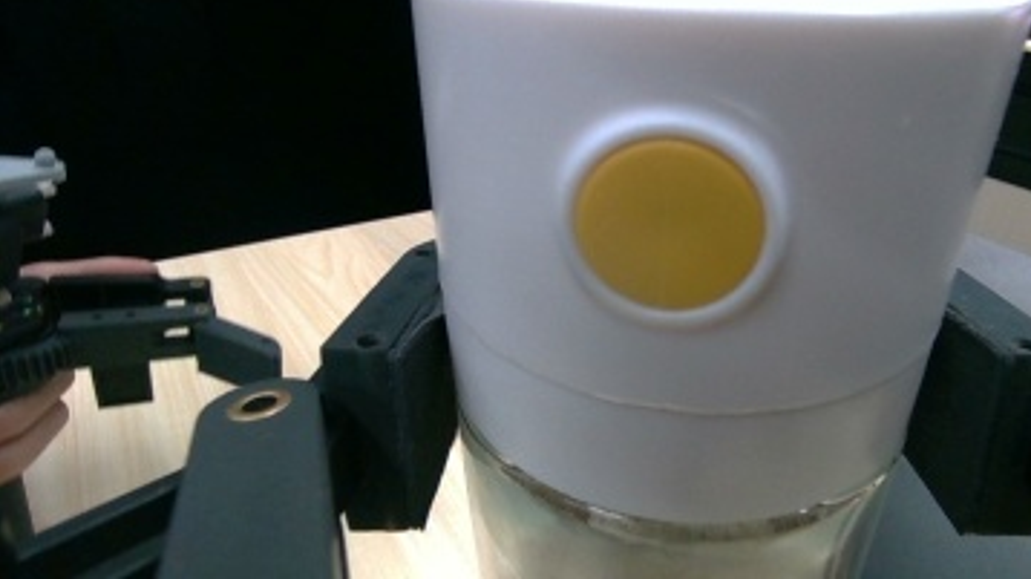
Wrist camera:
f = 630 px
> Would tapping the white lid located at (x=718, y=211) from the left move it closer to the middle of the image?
no
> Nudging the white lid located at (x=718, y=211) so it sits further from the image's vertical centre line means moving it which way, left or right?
right
